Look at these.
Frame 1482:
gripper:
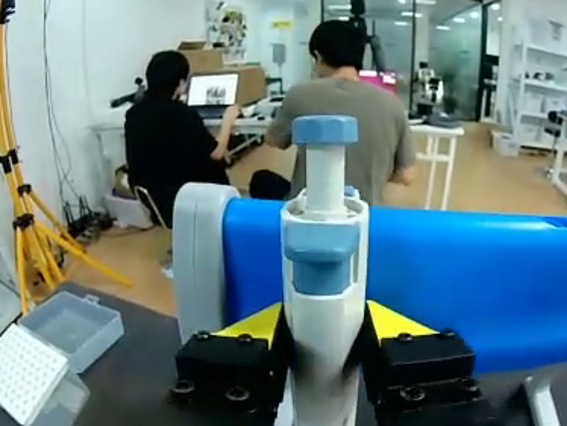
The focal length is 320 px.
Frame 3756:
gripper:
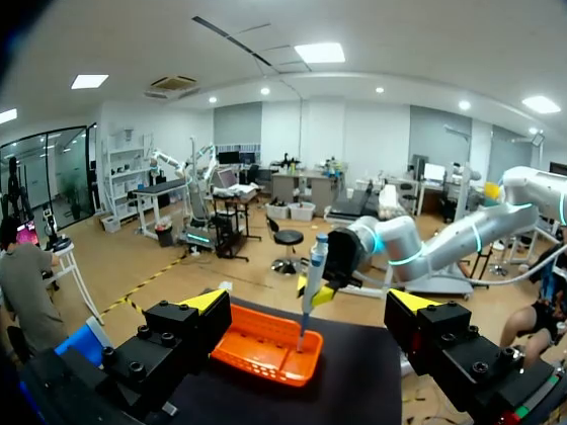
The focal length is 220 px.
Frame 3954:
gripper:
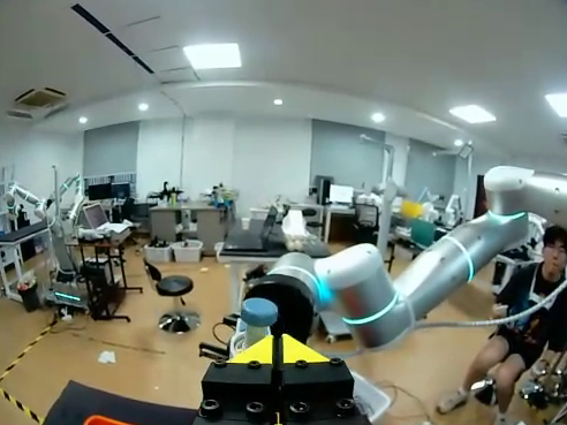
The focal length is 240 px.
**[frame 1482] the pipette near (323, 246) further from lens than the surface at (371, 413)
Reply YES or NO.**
NO

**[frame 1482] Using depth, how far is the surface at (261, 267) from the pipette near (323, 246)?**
4.5 cm

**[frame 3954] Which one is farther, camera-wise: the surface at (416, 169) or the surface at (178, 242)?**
The surface at (416, 169)

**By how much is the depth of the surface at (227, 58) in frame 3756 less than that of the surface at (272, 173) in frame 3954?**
246.9 cm

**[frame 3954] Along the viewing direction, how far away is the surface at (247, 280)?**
218.0 cm

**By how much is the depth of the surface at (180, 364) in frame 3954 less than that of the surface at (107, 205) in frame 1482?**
89.4 cm

